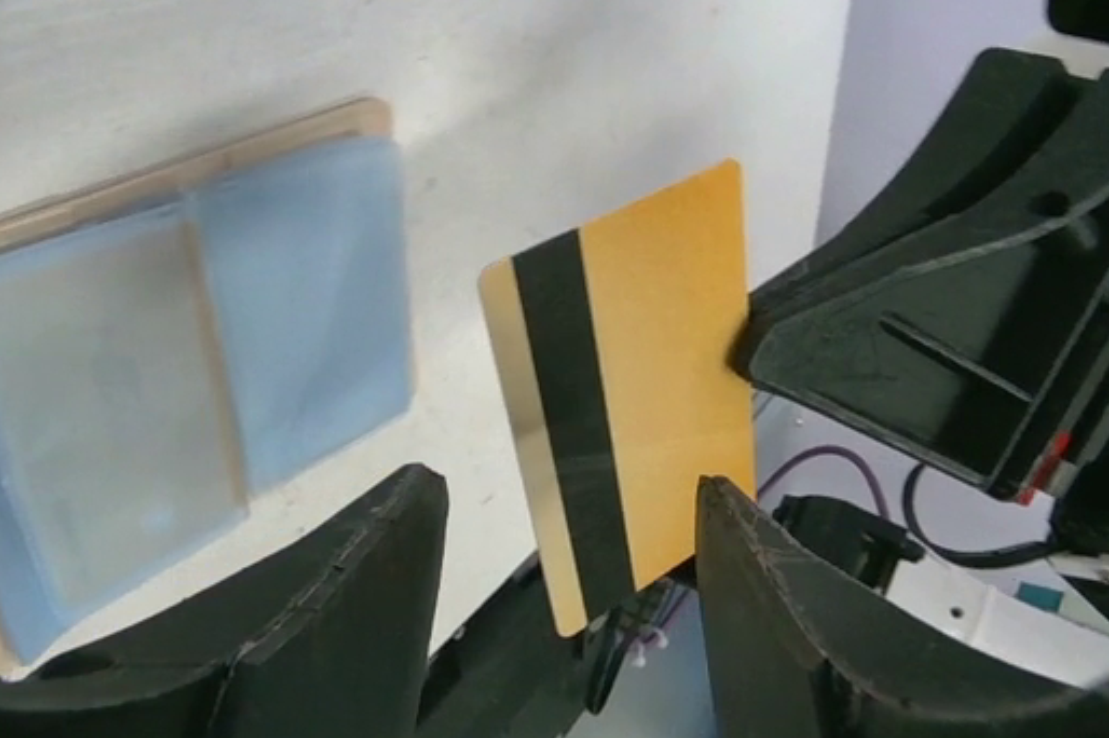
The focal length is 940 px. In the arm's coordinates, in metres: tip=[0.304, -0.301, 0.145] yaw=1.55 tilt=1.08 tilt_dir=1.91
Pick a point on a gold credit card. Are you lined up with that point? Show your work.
Gold credit card: pixel (611, 303)
Spot straight below the gripper: (71, 301)
Error right in the picture ≈ 0.025 m
Error up in the picture ≈ 0.022 m
Picture right, in the arm's axes = (cos(yaw), sin(yaw)) = (cos(1.55), sin(1.55)) = (0.021, 1.000)
Picture up, in the arm's axes = (-sin(yaw), cos(yaw)) = (-1.000, 0.021)
Move = error right * picture right + error up * picture up = 0.025 * (0.021, 1.000) + 0.022 * (-1.000, 0.021) = (-0.021, 0.025) m
Target = tip + move = (0.304, -0.301) + (-0.021, 0.025) = (0.283, -0.276) m
Distance to move = sqrt((-0.021)^2 + 0.025^2) = 0.033 m
Lined up (within 0.02 m)? 0.033 >= 0.02, so no
